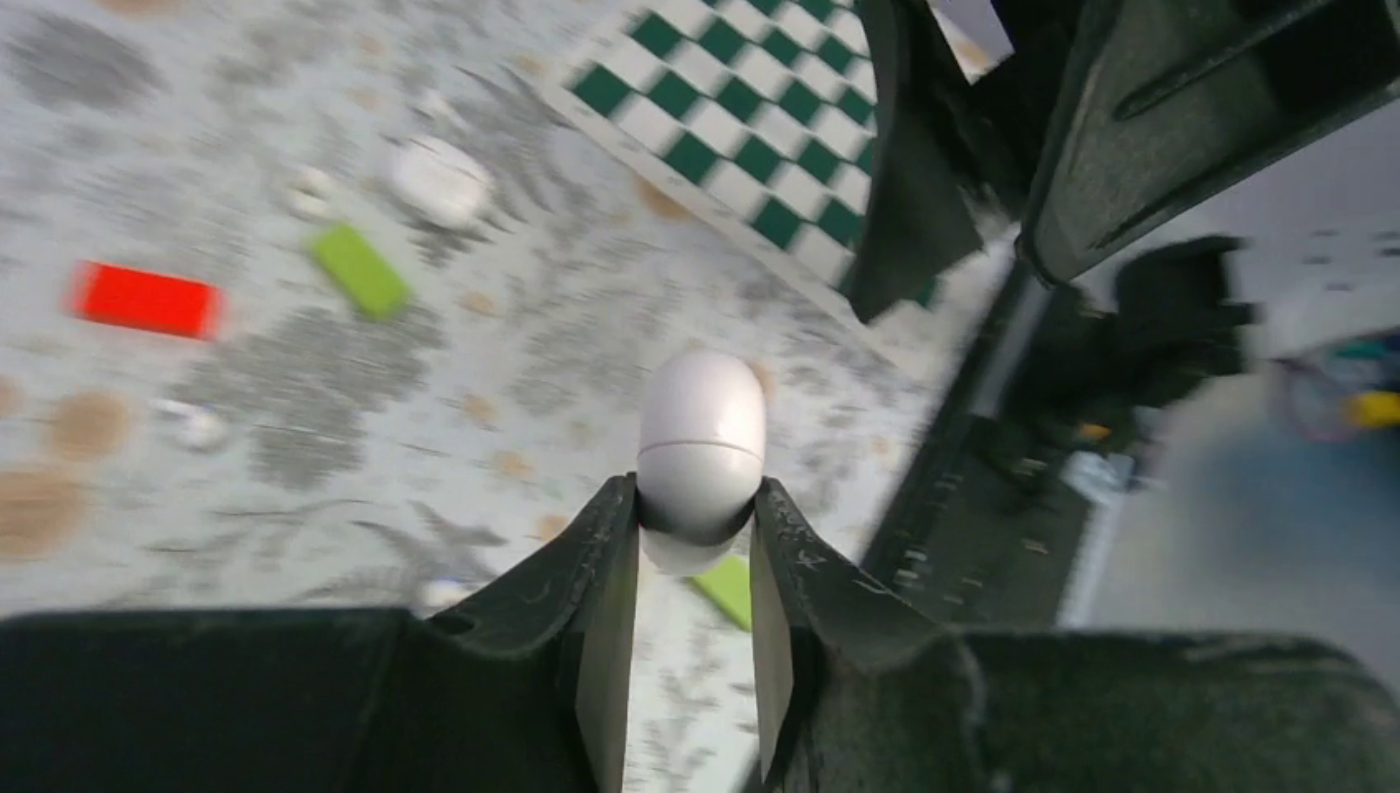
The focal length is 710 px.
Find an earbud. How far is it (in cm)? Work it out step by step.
Position in the image: (702, 405)
Edge pixels: (687, 573), (712, 351)
Size in pixels = √((712 - 687)² + (573 - 351)²) = 223 px
Physical size ≈ 4.3 cm
Distance from the camera = focal length · physical size / size in pixels = 710 · 4.3 / 223 = 13.7 cm
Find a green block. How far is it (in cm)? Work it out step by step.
Position in the image: (342, 251)
Edge pixels: (325, 234), (396, 310)
Size in pixels = √((396 - 325)² + (310 - 234)²) = 104 px
Physical size ≈ 5.4 cm
Distance from the camera = focal length · physical size / size in pixels = 710 · 5.4 / 104 = 36.9 cm
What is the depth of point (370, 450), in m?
0.352
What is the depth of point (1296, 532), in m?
0.590
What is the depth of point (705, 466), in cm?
12.5
